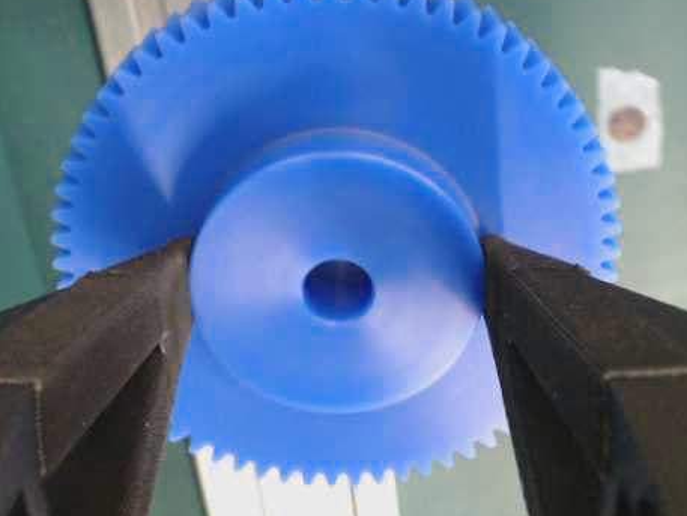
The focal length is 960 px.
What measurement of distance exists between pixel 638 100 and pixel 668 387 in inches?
7.96

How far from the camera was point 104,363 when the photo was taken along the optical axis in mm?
117

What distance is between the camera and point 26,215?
0.303m

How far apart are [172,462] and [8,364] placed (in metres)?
0.252

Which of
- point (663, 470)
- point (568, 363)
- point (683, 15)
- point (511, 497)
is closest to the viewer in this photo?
point (663, 470)

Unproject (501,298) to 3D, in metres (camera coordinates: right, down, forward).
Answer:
(0.024, 0.006, 0.148)

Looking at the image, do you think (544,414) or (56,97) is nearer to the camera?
(544,414)

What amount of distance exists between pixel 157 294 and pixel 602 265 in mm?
79

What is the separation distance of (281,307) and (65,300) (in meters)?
0.041

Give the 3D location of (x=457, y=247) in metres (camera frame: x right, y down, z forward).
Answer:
(0.018, -0.002, 0.149)

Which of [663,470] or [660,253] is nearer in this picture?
[663,470]

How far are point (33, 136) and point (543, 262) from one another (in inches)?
7.69

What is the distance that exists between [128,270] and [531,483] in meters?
0.064

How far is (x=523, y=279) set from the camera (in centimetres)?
13.4

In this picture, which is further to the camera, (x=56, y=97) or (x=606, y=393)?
(x=56, y=97)

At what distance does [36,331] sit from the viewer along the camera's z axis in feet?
0.369

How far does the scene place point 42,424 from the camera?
99 millimetres

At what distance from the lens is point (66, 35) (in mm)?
275

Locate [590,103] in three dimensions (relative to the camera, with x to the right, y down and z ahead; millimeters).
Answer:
(73, -46, 281)

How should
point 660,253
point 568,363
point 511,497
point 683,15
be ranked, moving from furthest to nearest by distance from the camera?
point 511,497 > point 660,253 > point 683,15 > point 568,363

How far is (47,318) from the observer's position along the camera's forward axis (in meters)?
0.117

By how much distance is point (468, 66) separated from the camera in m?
0.153

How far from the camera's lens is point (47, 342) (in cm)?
11.0
